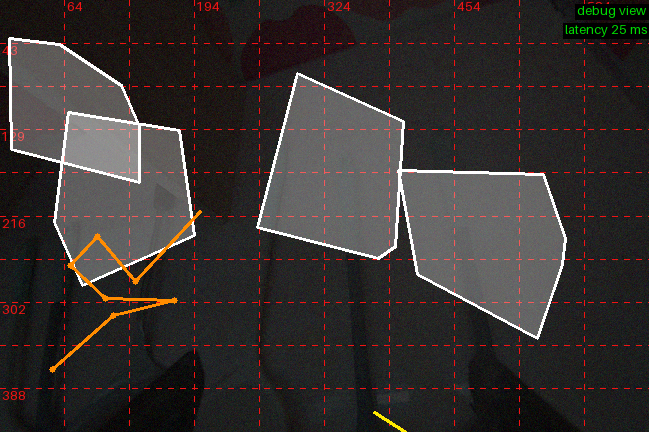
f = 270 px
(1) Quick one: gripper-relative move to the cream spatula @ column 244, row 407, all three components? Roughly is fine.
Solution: Left 3 in, down 5 in, forward 2 in.
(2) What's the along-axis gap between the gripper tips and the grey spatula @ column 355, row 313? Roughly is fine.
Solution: ~4 in.
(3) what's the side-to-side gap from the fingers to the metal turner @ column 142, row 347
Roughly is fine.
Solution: Left 7 in.
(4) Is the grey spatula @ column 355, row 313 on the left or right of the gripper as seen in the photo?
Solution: Right.
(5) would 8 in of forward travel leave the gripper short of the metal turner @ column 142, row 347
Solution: Nope.
